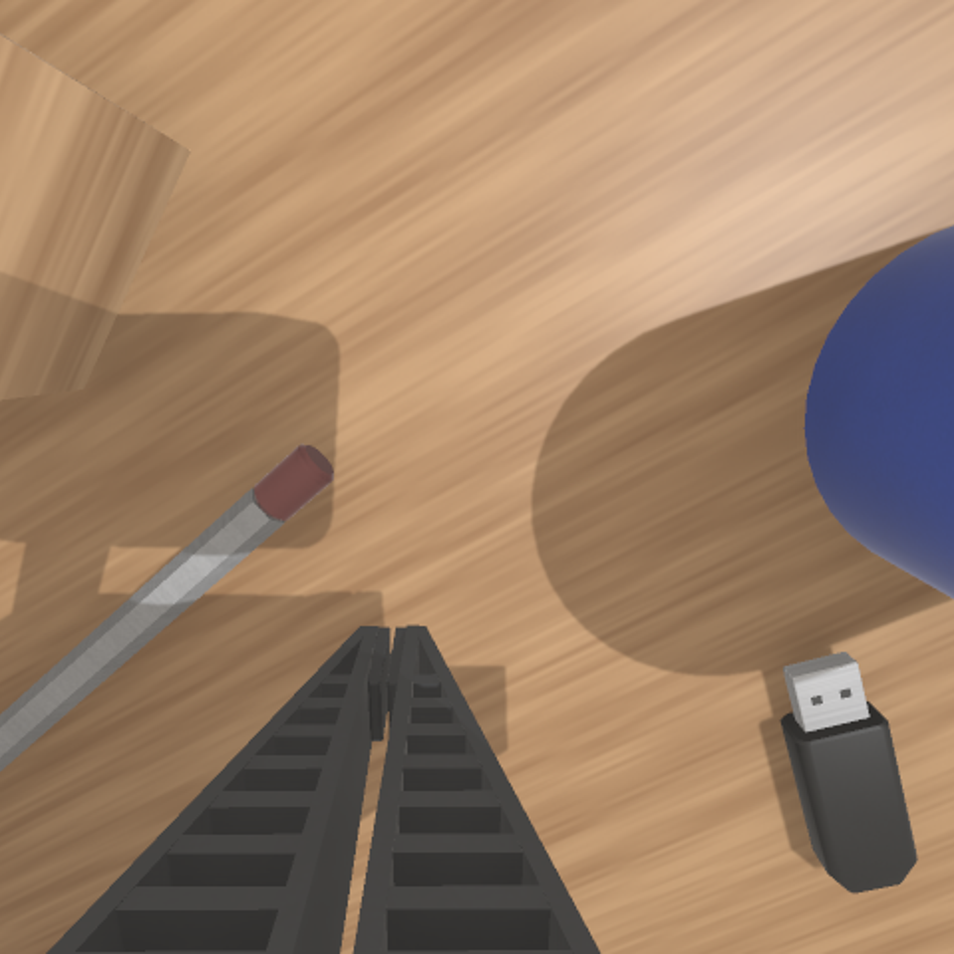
I'm aiming for the plug: left or right from here?
=> Right
On the wrist camera, does the arm need to shift up or down to be pointed dead at the plug?
=> Down
Tell me how far into the scene the pencil sits, measured from the camera. A rough figure will do.
=> 12 cm
left or right for the pencil
=> Left
what's the in-plane offset to pixel (50,762) from the tool tip's line
A rough figure will do.
=> 8 cm to the left / 4 cm down
Could you tell me how far to the left or right pixel (714,788) is from the fingers? A rough figure will do.
=> 6 cm to the right
What is the up/down distance the TCP must travel in the tool frame to align with pixel (714,788)? A rough figure will do.
=> 4 cm down
In the wrist view, how should the gripper be shifted to sit in line with pixel (64,565)? A rough figure will do.
=> 7 cm to the left / 0 cm up
